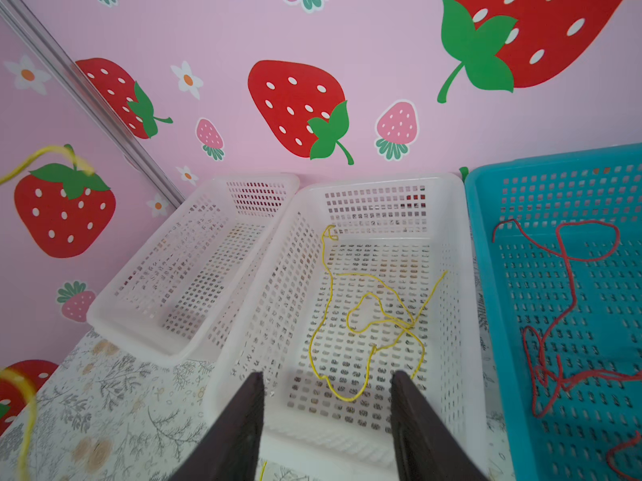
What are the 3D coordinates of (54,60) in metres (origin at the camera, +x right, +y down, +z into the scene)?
(-0.536, -0.340, 0.547)

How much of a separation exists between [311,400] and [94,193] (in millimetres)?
660

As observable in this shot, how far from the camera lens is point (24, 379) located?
55.8cm

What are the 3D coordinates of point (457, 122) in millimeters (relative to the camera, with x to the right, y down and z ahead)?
(201, -164, 387)

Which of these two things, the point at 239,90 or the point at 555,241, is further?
the point at 239,90

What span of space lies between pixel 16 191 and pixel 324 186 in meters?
0.595

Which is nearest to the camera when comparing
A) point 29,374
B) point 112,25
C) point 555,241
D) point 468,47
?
point 468,47

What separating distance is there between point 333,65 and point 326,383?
42.0 centimetres

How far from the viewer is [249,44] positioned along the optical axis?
419mm

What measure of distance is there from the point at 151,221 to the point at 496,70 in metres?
0.828

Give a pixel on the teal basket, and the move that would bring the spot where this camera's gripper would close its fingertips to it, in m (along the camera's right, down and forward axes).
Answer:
(593, 157), offset (0.328, -0.142, 0.218)

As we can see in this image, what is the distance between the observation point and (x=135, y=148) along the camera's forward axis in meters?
0.688

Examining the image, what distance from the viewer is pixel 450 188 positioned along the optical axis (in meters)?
0.368

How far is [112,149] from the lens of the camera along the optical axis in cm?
66.4

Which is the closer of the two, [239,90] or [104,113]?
[239,90]

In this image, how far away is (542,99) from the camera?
0.331 m

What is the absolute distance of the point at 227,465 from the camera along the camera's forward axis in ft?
0.211

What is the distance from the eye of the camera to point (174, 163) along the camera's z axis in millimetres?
702
